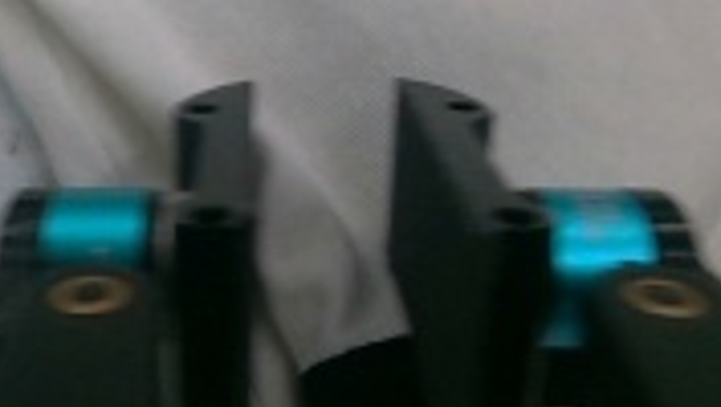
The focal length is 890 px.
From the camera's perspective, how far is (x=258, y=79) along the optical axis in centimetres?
10.9

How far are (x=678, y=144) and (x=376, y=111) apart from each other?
4.0 centimetres

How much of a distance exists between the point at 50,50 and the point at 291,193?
0.113 ft

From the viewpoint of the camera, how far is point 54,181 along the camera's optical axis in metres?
0.10

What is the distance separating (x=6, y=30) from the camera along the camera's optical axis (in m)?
0.11

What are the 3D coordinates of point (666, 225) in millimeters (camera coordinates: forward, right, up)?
(86, 28, -2)

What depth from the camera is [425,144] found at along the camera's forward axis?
0.295 feet

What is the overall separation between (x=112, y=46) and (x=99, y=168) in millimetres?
16

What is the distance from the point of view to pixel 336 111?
0.11 meters

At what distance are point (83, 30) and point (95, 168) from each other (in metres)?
0.02

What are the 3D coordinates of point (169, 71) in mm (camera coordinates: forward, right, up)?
(103, -23, 16)

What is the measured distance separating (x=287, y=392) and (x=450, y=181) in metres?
0.03

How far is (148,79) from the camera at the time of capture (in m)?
0.10

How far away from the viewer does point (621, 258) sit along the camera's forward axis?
8.3cm

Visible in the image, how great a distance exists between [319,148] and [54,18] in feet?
0.12

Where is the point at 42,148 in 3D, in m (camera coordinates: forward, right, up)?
(0.104, -0.039, 0.007)

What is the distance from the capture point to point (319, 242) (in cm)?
10.0

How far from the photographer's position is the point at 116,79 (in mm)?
102
